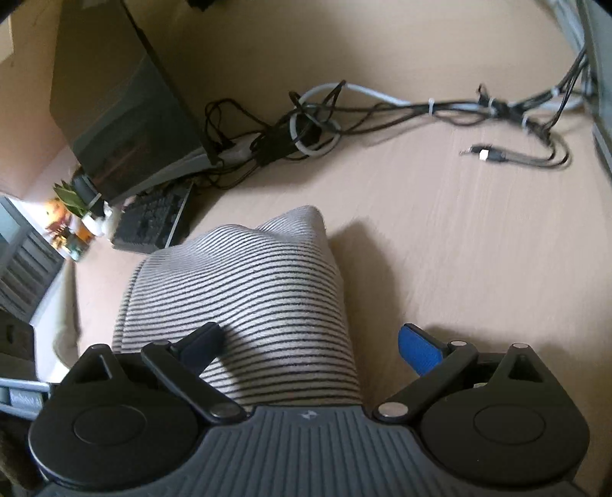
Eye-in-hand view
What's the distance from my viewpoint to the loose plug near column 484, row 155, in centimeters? approx. 22.5 centimeters
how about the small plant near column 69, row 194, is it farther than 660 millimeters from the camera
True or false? true
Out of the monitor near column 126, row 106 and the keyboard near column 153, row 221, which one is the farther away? the keyboard
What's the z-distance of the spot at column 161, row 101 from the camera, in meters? approx. 0.256 meters
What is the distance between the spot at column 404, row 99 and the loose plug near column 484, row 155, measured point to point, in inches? approx. 6.2 inches
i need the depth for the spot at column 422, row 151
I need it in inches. approx. 10.8 inches
